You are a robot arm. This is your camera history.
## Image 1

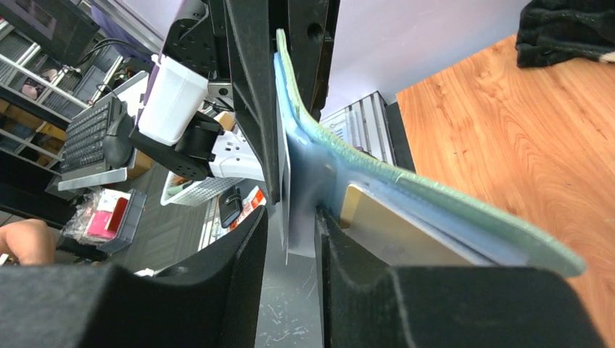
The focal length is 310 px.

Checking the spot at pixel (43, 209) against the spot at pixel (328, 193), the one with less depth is the spot at pixel (328, 193).
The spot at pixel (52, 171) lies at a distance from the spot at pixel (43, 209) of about 2 feet.
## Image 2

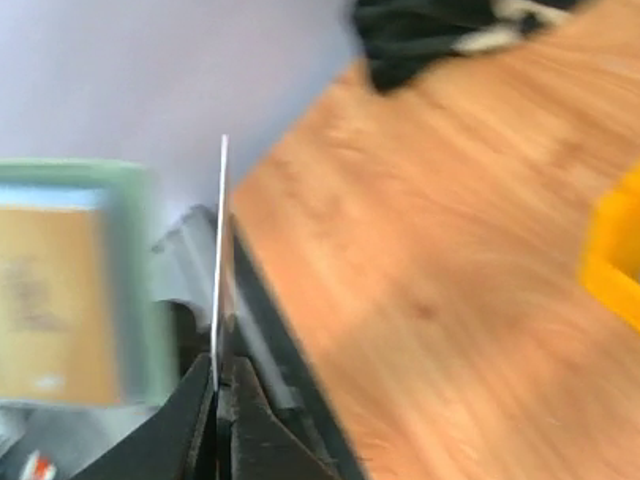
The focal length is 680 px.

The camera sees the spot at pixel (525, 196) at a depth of 2 feet.
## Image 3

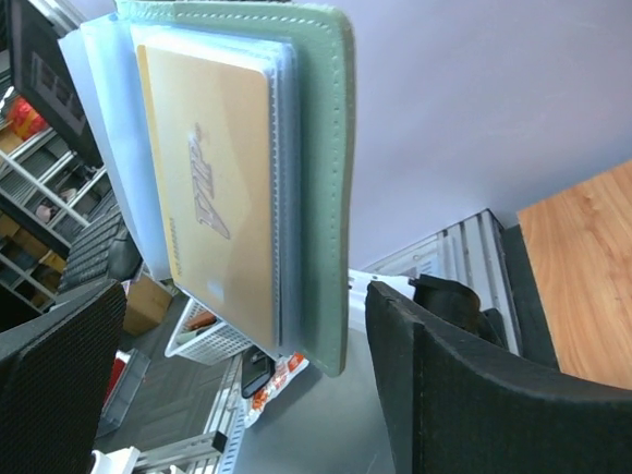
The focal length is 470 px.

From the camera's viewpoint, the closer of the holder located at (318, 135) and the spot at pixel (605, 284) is the holder located at (318, 135).
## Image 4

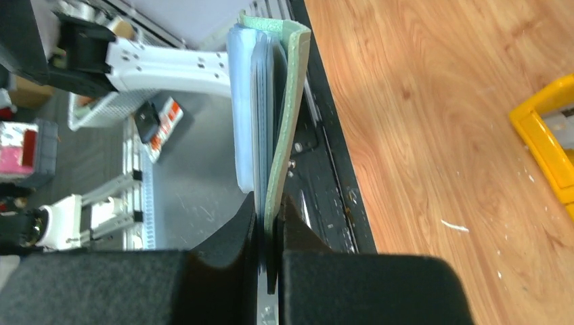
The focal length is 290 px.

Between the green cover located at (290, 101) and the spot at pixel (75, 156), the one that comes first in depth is the green cover located at (290, 101).
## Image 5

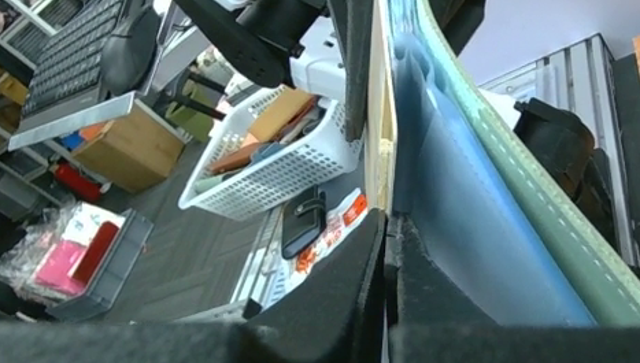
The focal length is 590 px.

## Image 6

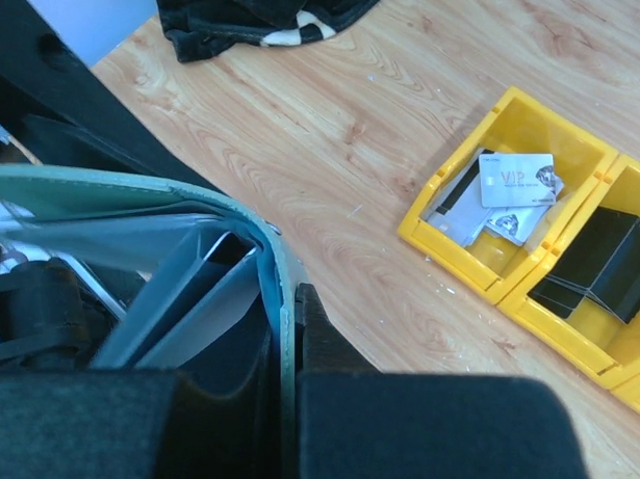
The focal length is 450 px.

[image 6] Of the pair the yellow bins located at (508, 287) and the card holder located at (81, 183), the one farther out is the yellow bins.
